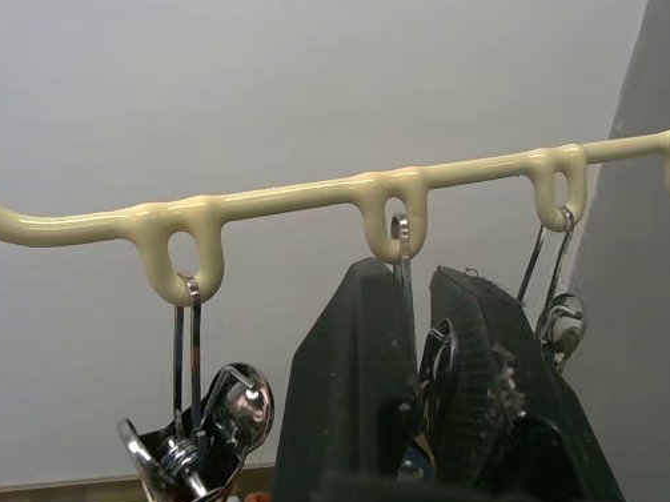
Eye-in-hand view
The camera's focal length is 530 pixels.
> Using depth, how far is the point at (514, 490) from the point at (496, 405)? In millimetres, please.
About 11 mm.
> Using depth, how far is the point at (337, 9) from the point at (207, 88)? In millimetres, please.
About 191 mm.
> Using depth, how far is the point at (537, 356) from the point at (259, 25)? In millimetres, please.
About 656 mm.
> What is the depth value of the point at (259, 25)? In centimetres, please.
Estimated at 64.7 cm.
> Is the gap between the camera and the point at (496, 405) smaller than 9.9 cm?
Yep.
